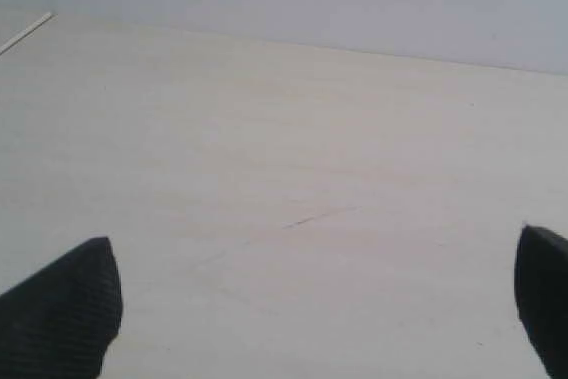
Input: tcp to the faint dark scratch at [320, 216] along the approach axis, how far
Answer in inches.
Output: 10.0in
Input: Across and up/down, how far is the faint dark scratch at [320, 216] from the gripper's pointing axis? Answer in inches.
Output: right by 0.2in and down by 5.2in
